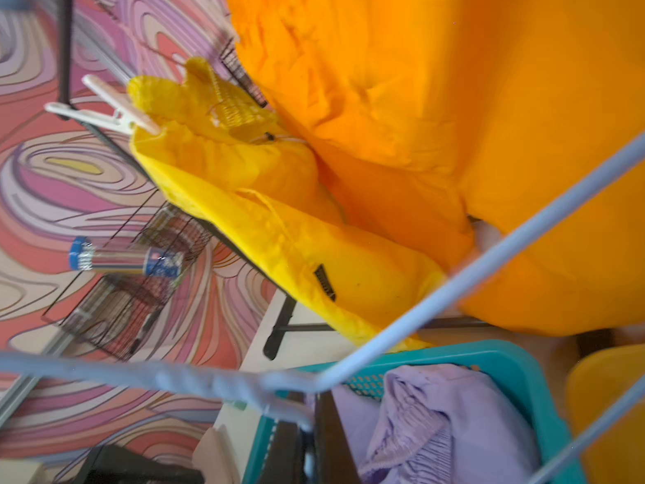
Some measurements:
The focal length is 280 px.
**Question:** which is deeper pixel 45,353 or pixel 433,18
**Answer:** pixel 45,353

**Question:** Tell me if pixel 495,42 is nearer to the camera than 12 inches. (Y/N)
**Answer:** Y

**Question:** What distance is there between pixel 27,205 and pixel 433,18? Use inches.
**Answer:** 31.1

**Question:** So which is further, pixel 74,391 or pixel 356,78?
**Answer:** pixel 74,391

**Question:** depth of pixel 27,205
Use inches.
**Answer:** 21.7

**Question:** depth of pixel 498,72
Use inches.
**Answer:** 7.2

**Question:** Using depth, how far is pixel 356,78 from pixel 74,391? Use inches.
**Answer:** 29.9

